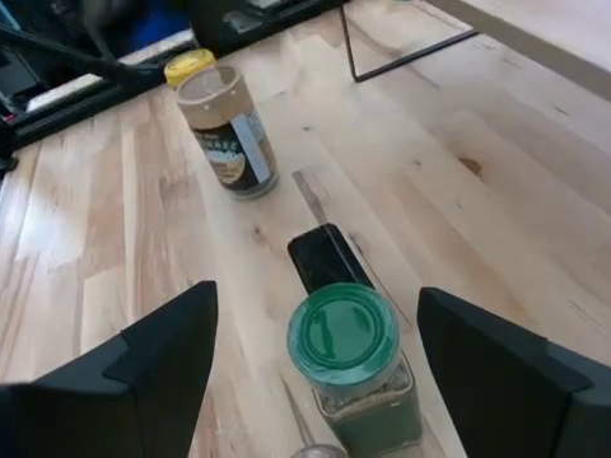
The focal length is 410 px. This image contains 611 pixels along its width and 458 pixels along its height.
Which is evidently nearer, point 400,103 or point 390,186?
point 390,186

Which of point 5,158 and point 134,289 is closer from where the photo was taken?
point 134,289

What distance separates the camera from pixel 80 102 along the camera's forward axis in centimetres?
62.7

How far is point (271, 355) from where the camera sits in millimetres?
282

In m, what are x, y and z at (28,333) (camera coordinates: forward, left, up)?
(0.352, 0.248, -0.094)

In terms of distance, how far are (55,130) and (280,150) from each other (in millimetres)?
409

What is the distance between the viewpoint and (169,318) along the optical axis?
3.16 inches

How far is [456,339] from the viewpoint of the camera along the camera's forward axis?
8.9cm

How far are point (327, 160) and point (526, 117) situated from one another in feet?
0.587

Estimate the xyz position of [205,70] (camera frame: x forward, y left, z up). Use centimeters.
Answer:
(34.4, 8.5, 13.4)

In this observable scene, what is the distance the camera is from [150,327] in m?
0.076

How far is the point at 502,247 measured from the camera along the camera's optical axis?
0.963 feet

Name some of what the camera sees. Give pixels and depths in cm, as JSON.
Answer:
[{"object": "green-lidded jar", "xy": [355, 350], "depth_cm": 15.7}]

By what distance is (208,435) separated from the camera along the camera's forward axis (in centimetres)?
25.5

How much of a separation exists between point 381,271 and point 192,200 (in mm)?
214

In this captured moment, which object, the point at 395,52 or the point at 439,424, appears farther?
the point at 395,52

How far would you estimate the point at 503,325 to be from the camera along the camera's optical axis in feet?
0.276

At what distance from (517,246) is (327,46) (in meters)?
0.394
